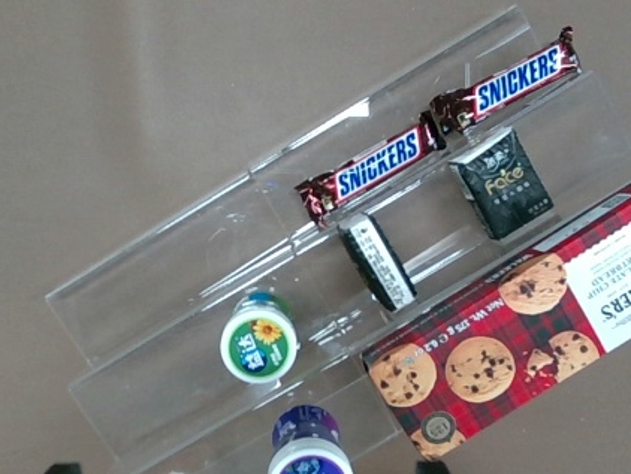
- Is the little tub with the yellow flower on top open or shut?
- Shut
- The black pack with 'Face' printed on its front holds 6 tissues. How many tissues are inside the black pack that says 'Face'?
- It holds 6 tissues.
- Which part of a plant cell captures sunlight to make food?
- The chloroplast
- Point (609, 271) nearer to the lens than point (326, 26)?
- Yes.
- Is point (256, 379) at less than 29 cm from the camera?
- No.
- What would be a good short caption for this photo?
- Snacks and small packs on a clear stand
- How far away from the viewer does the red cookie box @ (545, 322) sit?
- About 41 cm.
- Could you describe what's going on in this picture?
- A clear plastic tiered stand sits on a brownish surface, holding two Snickers bars, two small black packs and a round tub with a green label. A purple container with a white lid is at the bottom edge, and a red plaid box picturing chocolate chip cookies lies on the right.
